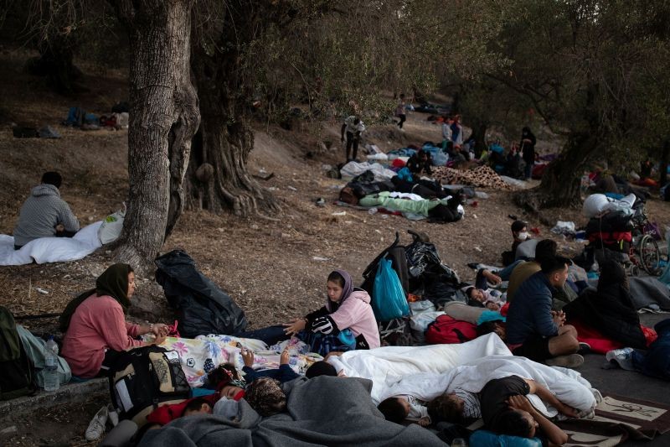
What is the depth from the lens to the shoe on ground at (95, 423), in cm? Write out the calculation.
Edges: (106, 406), (87, 441)
True span parallel to the image plane ≈ 29.2 cm
Span in the image = √((106 − 87)² + (441 − 406)²) = 40 px
Focal length ≈ 670 px
Depth = focal length × true span / span in the image = 670 × 29.2 / 40 = 489.1 cm
